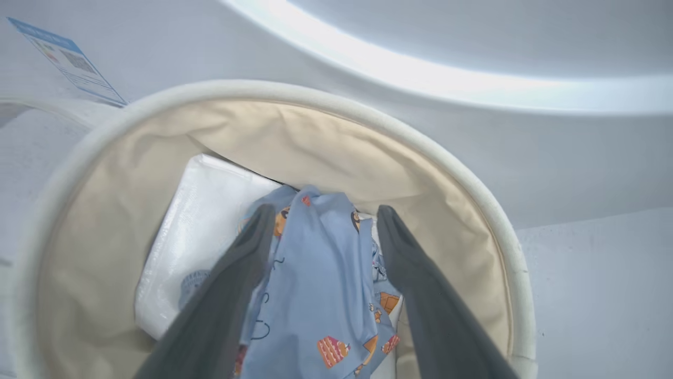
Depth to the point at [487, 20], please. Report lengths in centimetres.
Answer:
About 12.9 centimetres
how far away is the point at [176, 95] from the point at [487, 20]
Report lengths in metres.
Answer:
About 0.188 metres
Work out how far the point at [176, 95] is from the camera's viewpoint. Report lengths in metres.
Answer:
About 0.165 metres
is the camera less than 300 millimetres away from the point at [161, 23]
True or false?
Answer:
True
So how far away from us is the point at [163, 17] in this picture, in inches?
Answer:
About 6.5 inches
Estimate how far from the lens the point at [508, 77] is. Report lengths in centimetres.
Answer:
About 15.2 centimetres
